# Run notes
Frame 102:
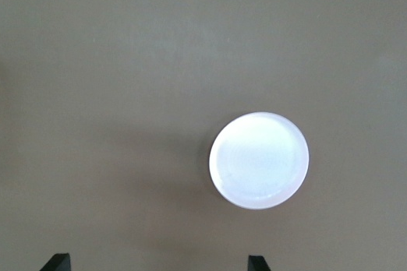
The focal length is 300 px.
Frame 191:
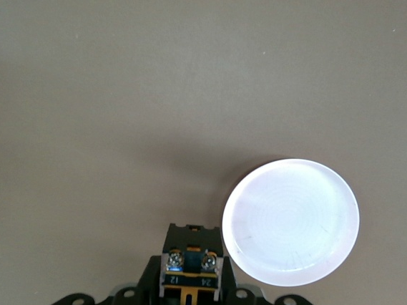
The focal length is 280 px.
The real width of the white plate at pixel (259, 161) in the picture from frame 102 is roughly 18.6 cm.
